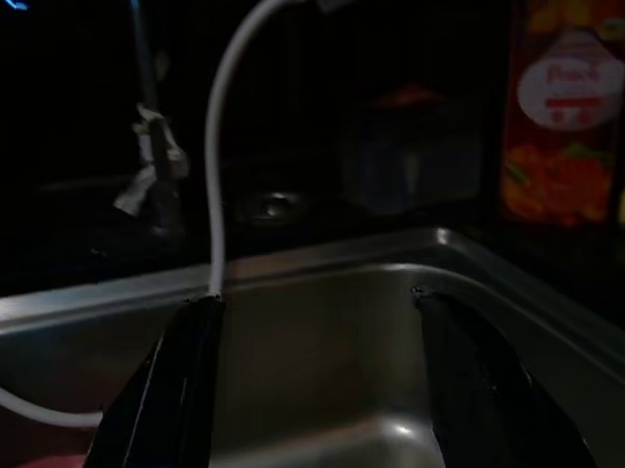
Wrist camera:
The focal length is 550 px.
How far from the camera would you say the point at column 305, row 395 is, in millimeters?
About 518 millimeters.
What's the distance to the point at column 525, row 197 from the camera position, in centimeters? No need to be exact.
About 48 centimeters.
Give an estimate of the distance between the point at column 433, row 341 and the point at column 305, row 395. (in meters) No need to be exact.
About 0.44 meters.
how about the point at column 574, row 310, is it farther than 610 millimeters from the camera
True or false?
False.
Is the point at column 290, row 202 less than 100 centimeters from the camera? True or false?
True.
